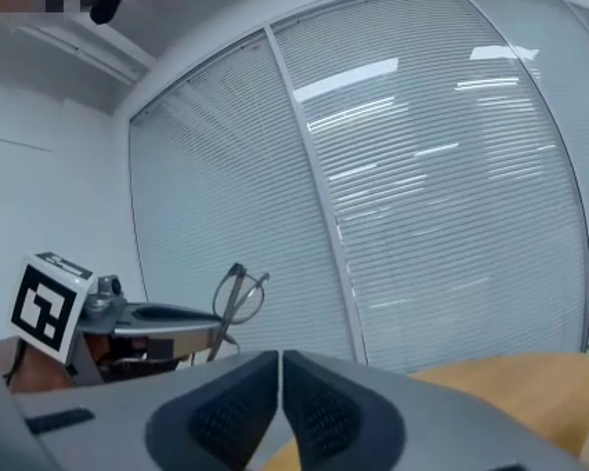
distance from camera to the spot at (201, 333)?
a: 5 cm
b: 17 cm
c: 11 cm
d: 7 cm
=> b
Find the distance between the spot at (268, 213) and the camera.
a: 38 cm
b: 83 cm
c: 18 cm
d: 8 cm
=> b
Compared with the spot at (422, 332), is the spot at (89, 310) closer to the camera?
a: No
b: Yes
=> b
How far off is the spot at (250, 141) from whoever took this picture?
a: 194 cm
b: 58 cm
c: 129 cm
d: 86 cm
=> d
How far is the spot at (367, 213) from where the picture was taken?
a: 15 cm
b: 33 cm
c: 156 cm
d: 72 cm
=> d
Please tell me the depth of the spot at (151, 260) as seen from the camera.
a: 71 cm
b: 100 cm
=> b
